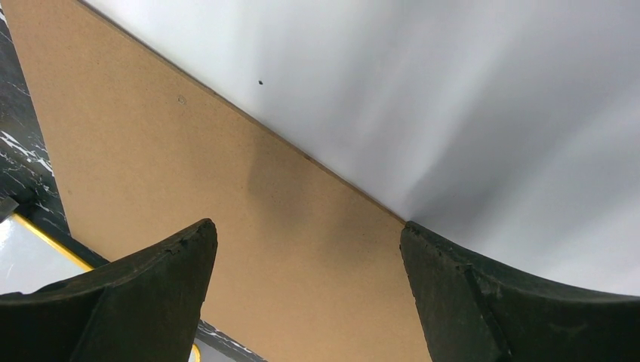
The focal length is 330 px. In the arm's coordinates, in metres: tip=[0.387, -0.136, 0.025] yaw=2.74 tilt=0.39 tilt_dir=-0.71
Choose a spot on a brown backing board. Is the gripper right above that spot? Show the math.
Brown backing board: at (165, 161)
Where the gripper would land: (319, 201)
Gap right in the image ≈ -0.096 m
Gap up in the image ≈ -0.006 m (measured parallel to the ground, though from here the point appears above the landing spot)
Image right, in the arm's axes = (cos(yaw), sin(yaw)) = (cos(2.74), sin(2.74)) = (-0.920, 0.391)
Image up, in the arm's axes = (-sin(yaw), cos(yaw)) = (-0.391, -0.920)
Move = gap right × image right + gap up × image up = -0.096 × (-0.920, 0.391) + (-0.006) × (-0.391, -0.920) = (0.091, -0.032) m
New position = tip + move = (0.387, -0.136) + (0.091, -0.032) = (0.478, -0.168) m
Distance to move = √(0.091² + (-0.032)²) = 0.096 m
Lined up (within 0.02 m)? 0.096 ≥ 0.02, so no
